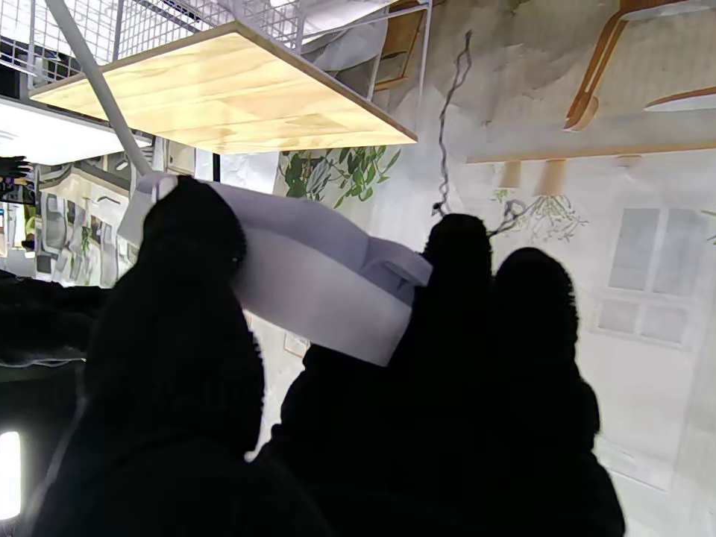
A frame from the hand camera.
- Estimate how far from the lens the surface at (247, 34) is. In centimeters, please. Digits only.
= 26.8
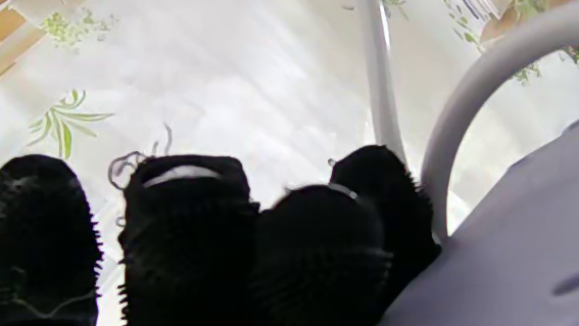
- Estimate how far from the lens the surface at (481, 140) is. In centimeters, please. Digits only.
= 89.4
